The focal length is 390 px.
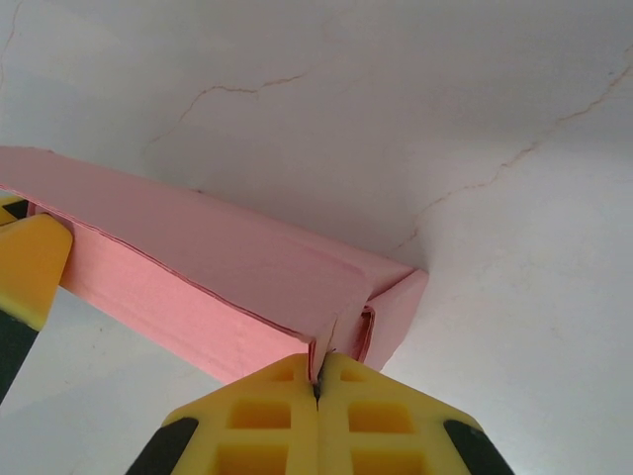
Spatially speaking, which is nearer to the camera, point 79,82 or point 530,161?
point 530,161

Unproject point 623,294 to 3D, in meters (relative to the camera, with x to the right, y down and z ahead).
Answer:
(0.130, 0.024, 0.162)

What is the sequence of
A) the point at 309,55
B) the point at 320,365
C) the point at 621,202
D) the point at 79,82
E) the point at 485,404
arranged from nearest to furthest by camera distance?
the point at 320,365, the point at 621,202, the point at 485,404, the point at 309,55, the point at 79,82

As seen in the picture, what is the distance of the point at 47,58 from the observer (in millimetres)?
305

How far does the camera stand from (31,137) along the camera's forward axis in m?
0.32

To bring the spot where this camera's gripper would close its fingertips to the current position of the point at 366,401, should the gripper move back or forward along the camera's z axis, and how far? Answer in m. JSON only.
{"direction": "back", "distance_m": 0.023}

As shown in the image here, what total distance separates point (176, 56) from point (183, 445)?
0.843 ft

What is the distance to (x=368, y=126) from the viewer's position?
0.668 ft

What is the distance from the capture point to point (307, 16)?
21.5cm

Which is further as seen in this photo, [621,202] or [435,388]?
[435,388]

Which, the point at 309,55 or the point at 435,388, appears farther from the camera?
the point at 309,55

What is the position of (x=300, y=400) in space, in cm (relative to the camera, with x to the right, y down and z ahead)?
(-0.3, 2.9, 7.0)

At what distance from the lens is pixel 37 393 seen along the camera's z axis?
32.8 centimetres

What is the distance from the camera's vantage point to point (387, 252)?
202 millimetres

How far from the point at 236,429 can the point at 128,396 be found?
0.883 ft

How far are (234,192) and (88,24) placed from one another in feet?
0.60

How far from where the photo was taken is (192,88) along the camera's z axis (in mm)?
249

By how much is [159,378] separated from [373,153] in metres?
0.21

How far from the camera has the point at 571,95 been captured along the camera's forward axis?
0.17 meters

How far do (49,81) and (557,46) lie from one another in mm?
347

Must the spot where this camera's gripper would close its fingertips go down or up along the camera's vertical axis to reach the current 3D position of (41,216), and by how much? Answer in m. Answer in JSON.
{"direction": "up", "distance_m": 0.041}

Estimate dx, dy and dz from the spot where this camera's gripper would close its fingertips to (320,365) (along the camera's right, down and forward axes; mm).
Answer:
(0, -6, -10)

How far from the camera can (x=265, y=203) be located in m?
0.23

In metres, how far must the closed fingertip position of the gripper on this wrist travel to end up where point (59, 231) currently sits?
0.11

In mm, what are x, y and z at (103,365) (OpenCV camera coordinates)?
(-161, 97, 293)

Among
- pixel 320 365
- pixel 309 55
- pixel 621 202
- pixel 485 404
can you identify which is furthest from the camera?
pixel 309 55

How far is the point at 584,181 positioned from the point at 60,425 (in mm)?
400
